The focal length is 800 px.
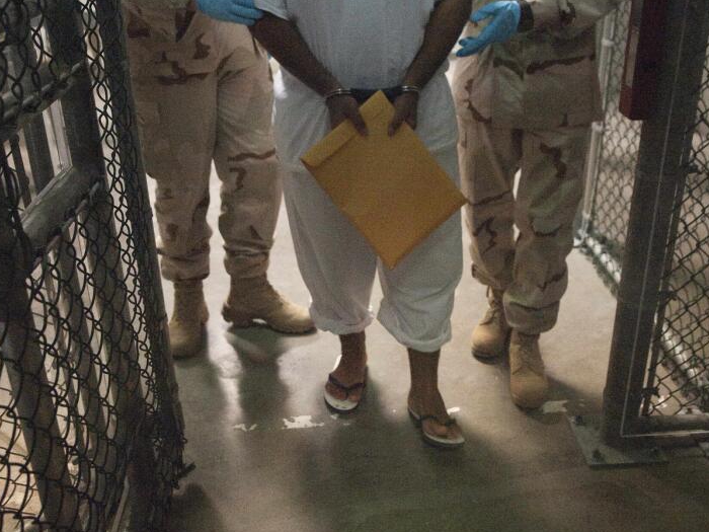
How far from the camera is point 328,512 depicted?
1913mm

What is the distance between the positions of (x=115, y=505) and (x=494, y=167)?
4.27 ft

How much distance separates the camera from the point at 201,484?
2011mm

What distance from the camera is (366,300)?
2.16m

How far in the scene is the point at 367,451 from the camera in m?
2.12

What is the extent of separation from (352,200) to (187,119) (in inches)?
29.2

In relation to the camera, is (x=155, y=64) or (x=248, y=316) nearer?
(x=155, y=64)

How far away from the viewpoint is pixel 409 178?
5.84 feet

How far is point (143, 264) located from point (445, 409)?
2.94 ft

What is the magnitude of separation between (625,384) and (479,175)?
0.68m

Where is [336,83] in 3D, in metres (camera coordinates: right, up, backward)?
(-0.04, 0.41, -1.78)

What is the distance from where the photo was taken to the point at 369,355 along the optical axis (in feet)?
8.31

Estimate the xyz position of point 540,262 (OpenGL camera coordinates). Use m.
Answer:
(0.51, 0.01, -2.22)

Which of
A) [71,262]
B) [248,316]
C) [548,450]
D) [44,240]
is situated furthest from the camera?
[248,316]

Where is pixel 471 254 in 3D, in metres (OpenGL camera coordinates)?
(0.35, 0.03, -2.42)

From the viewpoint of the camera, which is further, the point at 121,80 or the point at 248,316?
the point at 248,316

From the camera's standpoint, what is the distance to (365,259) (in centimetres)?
206

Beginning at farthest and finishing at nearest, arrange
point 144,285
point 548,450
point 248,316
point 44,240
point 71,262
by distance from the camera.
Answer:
point 248,316
point 548,450
point 144,285
point 71,262
point 44,240

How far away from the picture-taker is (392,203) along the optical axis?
179cm

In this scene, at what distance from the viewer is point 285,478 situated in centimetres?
202

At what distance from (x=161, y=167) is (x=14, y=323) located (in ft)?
4.13

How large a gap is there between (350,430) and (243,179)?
83 centimetres

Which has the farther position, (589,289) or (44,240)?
(589,289)
